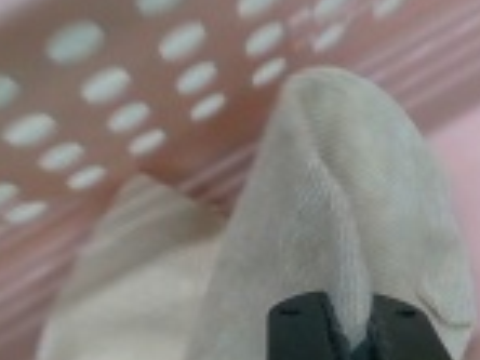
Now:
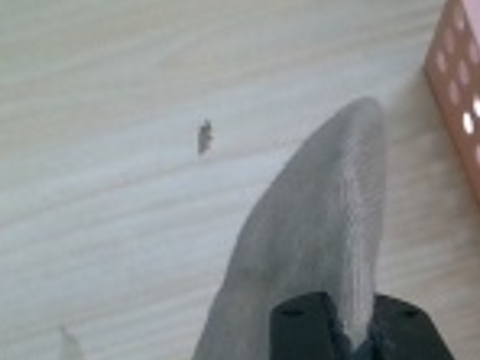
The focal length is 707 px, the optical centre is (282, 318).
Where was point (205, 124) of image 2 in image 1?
out of view
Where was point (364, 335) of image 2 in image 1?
on the gripper
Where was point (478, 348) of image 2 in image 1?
out of view
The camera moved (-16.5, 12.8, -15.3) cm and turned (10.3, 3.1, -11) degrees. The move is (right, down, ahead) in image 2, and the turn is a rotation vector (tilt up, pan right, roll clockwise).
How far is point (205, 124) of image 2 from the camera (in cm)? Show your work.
In image 1: out of view, so can't triangulate
Depth ≈ 31.1 cm
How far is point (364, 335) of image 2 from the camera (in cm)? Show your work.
In image 1: it moves with the camera, so can't triangulate
Depth ≈ 11.1 cm
